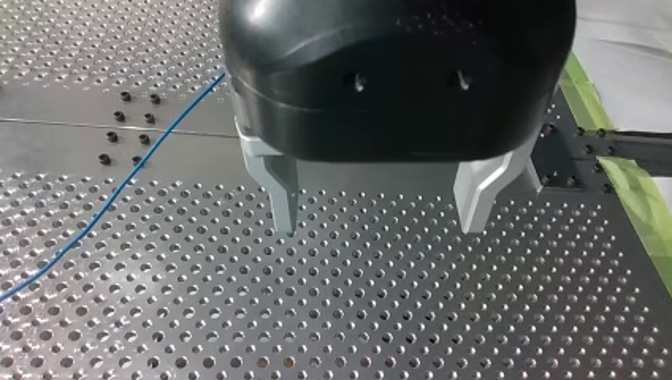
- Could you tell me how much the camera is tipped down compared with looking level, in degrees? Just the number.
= 50
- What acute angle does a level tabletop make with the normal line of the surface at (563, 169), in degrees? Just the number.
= 87
